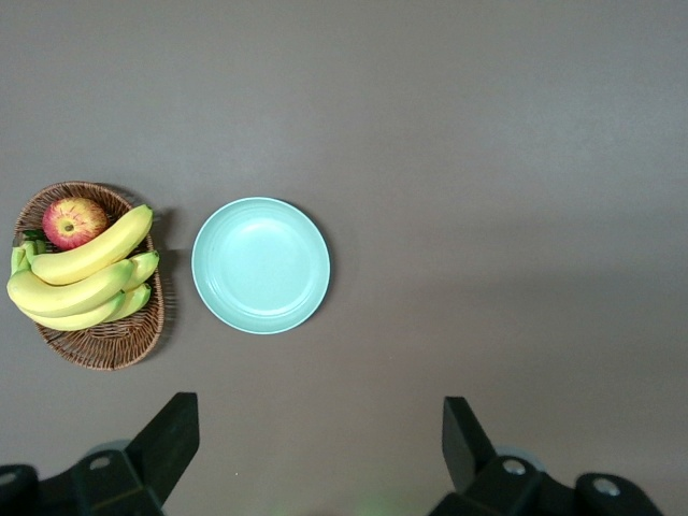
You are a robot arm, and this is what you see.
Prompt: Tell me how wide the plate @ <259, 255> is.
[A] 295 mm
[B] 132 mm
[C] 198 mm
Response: C

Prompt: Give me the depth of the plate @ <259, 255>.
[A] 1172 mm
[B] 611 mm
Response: B

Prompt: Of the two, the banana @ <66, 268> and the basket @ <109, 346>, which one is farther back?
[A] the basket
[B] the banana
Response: A

